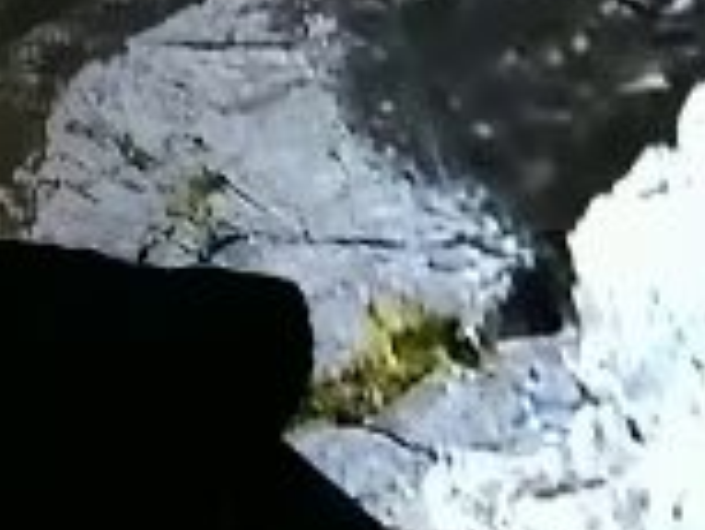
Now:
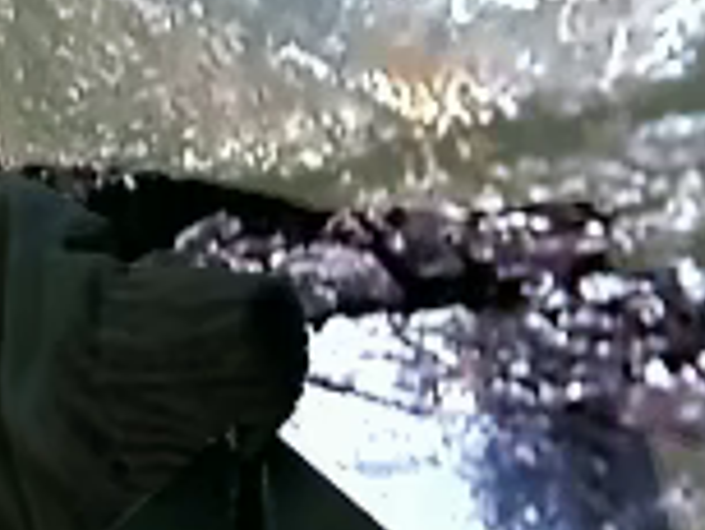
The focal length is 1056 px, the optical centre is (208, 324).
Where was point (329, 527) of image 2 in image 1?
on the gripper
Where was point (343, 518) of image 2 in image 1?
on the gripper
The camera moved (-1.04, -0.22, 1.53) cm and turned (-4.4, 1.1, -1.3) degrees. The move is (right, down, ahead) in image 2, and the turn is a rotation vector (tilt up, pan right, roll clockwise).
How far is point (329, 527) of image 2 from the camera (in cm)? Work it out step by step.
Match in image 1: it moves with the camera, so can't triangulate
Depth by eye ≈ 12.9 cm
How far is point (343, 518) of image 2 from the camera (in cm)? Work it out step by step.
Match in image 1: it moves with the camera, so can't triangulate
Depth by eye ≈ 13.2 cm
